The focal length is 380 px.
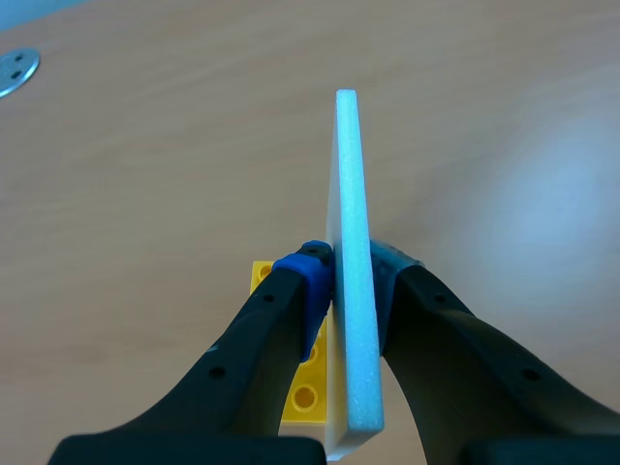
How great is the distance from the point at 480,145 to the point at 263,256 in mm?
141

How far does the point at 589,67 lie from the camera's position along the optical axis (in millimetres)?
226

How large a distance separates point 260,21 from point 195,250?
21.5 cm

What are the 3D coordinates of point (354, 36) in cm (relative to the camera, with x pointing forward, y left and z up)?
(28.8, -3.1, 15.6)

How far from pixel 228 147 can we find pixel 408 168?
4.98 inches

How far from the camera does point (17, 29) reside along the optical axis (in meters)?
0.43

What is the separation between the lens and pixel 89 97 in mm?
341

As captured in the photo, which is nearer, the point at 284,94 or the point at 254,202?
the point at 254,202

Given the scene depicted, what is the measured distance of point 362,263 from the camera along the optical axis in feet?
0.28

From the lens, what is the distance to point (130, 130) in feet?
1.00

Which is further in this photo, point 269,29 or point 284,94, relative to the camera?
point 269,29

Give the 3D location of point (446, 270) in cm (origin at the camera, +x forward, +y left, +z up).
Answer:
(19.4, -6.8, -1.5)

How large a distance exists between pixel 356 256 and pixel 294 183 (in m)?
0.16

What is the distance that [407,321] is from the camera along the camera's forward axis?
0.09 m

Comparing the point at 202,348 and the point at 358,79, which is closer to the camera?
the point at 202,348

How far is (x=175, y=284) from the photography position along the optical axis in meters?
0.23

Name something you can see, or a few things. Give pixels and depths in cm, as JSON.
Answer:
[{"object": "white leaf card", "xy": [351, 194], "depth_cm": 9.6}, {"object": "yellow brick", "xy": [307, 395], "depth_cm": 15.5}]

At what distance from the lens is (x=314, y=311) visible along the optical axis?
107 millimetres
